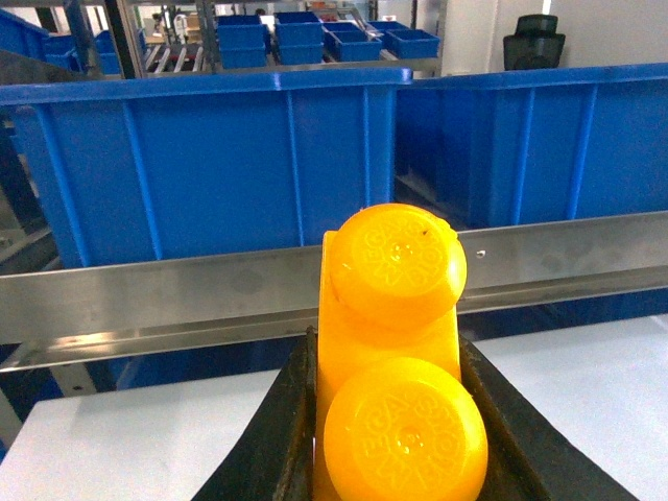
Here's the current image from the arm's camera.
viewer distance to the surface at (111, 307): 0.392 meters
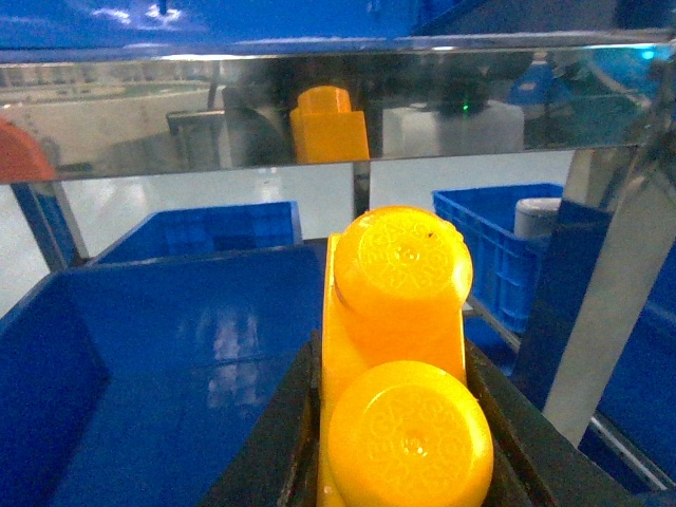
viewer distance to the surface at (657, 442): 0.449 meters
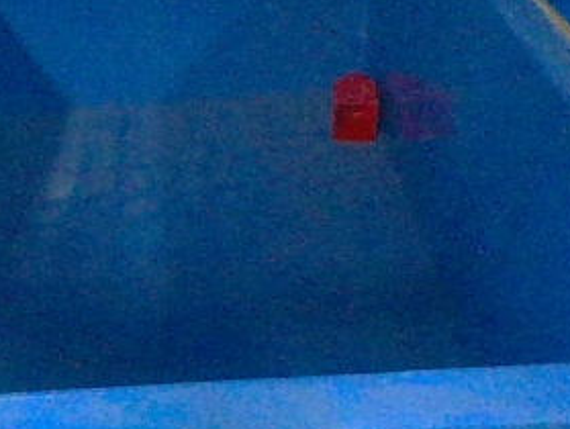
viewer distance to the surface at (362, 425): 0.182 meters
